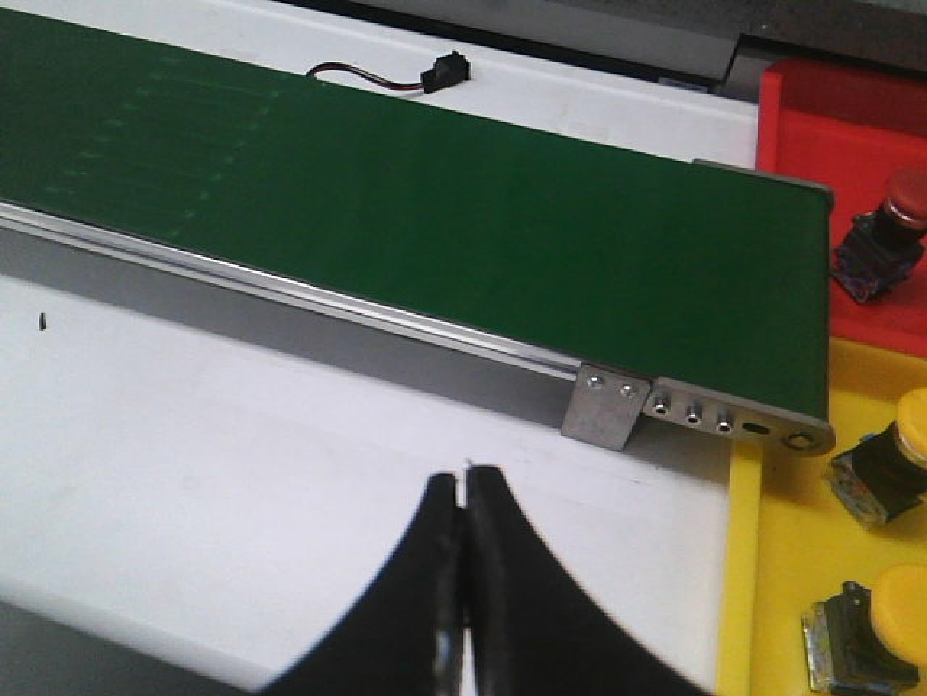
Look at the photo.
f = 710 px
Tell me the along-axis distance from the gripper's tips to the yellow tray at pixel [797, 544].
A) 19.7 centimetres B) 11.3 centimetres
A) 19.7 centimetres

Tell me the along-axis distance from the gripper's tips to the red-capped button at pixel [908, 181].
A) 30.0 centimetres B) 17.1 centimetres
A) 30.0 centimetres

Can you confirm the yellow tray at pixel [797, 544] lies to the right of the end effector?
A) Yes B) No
A) Yes

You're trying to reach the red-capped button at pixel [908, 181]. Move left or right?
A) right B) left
A) right

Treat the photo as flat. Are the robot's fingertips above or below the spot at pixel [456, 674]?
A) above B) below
A) above

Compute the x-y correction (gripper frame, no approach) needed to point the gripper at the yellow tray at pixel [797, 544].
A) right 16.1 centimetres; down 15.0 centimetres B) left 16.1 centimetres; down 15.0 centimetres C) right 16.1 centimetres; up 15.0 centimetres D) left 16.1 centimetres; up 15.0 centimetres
A) right 16.1 centimetres; down 15.0 centimetres

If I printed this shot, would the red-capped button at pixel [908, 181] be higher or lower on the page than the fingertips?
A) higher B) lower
A) higher

